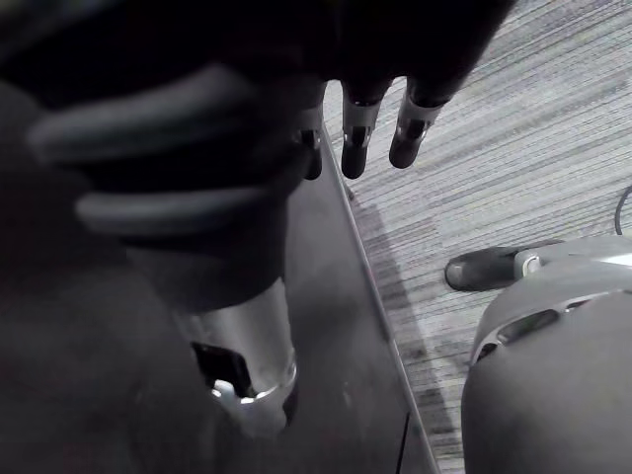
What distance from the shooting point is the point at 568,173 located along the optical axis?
0.510m

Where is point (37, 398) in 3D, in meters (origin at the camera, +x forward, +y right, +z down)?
(0.063, -0.058, 0.032)

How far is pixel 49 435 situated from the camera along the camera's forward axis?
0.062 meters

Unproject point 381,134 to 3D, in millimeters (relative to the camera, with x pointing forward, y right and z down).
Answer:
(653, 162, -248)

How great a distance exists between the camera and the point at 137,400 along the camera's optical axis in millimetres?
80

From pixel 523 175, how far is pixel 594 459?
58.4 centimetres

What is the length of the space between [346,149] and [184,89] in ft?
0.449

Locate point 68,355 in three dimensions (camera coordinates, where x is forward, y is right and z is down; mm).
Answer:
(70, -57, 25)

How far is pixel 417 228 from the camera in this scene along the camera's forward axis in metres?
0.600

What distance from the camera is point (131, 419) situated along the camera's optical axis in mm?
77

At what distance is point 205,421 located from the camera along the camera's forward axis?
97mm

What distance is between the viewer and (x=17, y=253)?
2.69 inches

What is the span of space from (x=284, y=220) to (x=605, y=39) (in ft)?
2.572

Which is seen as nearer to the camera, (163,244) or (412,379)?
(163,244)

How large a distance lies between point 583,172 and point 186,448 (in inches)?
26.75

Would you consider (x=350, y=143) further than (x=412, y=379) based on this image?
No

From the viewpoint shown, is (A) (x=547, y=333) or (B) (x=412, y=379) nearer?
(A) (x=547, y=333)

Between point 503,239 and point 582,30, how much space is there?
0.408 m

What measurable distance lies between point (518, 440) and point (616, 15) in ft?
2.587

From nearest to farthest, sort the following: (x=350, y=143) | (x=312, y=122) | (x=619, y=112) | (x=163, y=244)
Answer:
1. (x=163, y=244)
2. (x=312, y=122)
3. (x=350, y=143)
4. (x=619, y=112)

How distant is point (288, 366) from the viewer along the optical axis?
0.083 metres

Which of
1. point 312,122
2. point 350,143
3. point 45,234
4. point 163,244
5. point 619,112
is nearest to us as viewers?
point 163,244

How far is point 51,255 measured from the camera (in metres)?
0.074
